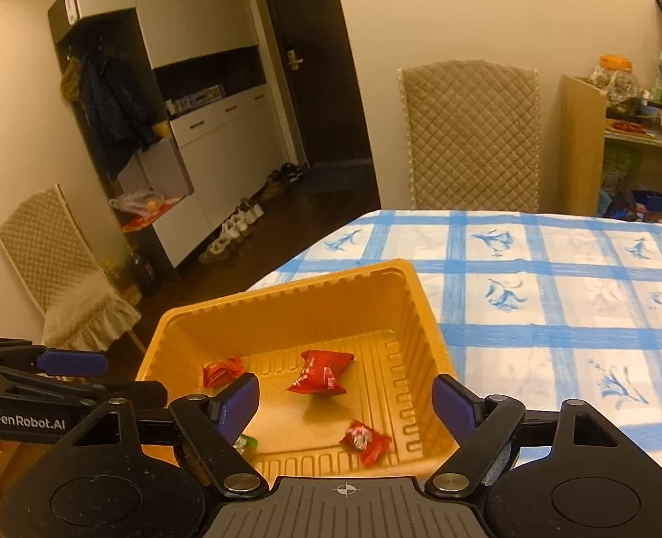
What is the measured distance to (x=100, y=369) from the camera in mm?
203

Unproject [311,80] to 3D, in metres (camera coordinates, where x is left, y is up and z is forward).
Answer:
(0.180, 1.637, 2.782)

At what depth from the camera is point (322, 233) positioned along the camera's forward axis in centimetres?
215.3

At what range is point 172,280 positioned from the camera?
206.6 centimetres

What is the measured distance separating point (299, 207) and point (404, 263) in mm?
2281

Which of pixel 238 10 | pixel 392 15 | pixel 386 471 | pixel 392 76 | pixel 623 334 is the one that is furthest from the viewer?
pixel 238 10

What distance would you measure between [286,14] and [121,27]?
1.50m

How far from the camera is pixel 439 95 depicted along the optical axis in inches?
37.15

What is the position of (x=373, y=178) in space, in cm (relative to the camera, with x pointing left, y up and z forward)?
(-32.8, 71.5, 272.0)

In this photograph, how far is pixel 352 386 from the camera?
1.020 feet

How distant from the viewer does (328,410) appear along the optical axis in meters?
0.30

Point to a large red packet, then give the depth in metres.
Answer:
(321, 372), 0.293 metres

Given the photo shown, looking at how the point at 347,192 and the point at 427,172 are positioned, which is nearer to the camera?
the point at 427,172

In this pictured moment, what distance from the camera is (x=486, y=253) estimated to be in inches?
16.91

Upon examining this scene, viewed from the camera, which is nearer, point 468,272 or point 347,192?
point 468,272

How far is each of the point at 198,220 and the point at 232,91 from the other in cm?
115.3

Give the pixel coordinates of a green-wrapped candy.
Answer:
(247, 444)

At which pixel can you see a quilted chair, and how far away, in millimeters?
(473, 137), 975 millimeters

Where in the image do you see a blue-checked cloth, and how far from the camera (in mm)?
[561, 298], 334 mm

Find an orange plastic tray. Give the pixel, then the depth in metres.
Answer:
[290,294], 0.348 metres

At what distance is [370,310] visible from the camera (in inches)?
13.88

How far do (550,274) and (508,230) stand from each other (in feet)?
0.36
